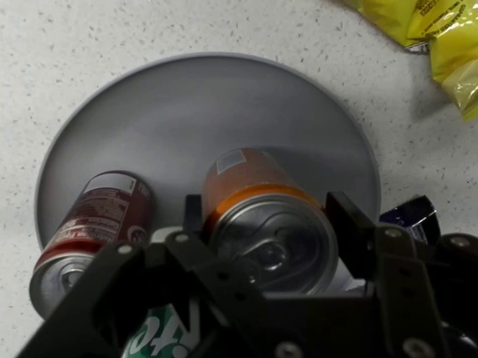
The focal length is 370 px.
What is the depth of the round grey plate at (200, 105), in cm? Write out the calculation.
Real size ≈ 22.7 cm
Opposite edges: (45, 156), (361, 131)
Size in the image = √((361 − 45)² + (156 − 131)²) = 317 px
Distance from the camera = focal length × real size ÷ size in the image = 370 × 22.7 ÷ 317 = 26.5 cm
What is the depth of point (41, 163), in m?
0.270
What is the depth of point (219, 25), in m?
0.237
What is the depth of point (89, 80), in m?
0.246
